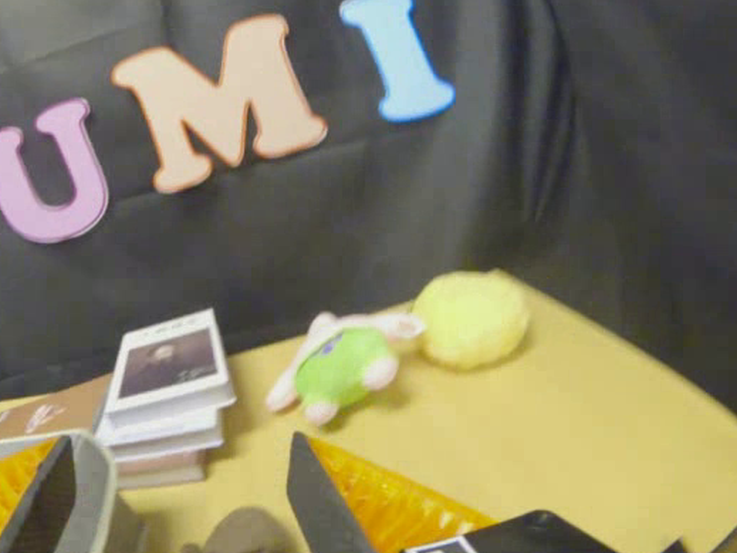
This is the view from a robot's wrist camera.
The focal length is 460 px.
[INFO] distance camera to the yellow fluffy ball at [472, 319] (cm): 64
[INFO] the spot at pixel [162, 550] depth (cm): 39
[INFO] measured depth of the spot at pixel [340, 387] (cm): 58
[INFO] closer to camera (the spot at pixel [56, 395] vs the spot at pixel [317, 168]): spot at pixel [56, 395]
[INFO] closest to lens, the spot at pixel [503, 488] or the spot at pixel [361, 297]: spot at pixel [503, 488]
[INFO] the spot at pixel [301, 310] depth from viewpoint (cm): 102
